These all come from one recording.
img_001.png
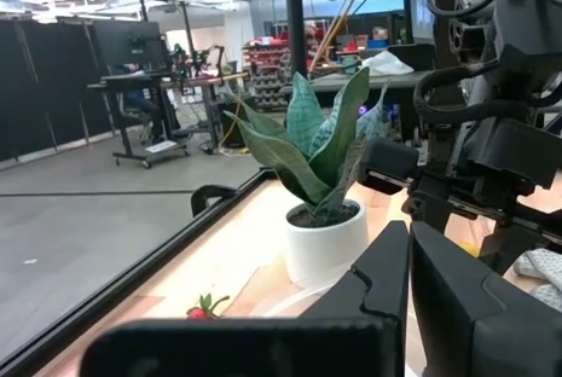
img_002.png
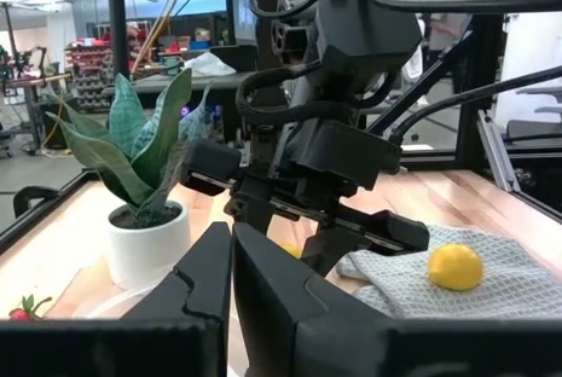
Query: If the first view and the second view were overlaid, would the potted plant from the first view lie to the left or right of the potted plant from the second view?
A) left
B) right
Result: B)
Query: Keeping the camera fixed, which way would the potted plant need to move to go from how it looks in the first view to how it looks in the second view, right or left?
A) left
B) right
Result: A)
